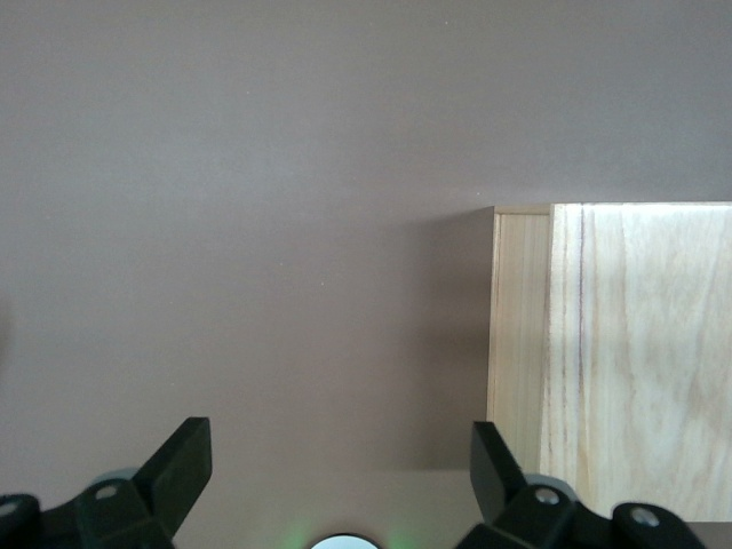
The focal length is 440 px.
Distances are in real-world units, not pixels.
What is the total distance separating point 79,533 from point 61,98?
70.6 centimetres

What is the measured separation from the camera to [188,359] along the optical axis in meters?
0.67

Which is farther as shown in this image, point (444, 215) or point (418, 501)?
point (418, 501)

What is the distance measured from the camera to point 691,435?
0.46 metres

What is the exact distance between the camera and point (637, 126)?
2.045 feet

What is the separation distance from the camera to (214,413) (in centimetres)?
67.8

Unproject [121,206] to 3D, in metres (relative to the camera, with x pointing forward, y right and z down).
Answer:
(0.634, -0.357, -0.105)

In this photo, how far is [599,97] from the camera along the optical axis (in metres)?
0.62

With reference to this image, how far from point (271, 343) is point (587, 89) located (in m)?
0.58

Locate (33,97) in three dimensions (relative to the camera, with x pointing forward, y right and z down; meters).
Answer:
(0.613, -0.468, -0.253)

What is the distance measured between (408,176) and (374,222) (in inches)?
3.19

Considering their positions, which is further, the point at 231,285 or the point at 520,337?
the point at 231,285

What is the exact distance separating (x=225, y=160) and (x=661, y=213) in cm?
53.7

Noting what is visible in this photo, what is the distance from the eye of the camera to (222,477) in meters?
0.69

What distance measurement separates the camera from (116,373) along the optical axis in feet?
2.19

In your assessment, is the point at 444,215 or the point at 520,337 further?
the point at 444,215

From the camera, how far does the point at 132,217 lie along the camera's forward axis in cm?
63.6

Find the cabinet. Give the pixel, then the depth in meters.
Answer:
(641, 356), 0.450 meters
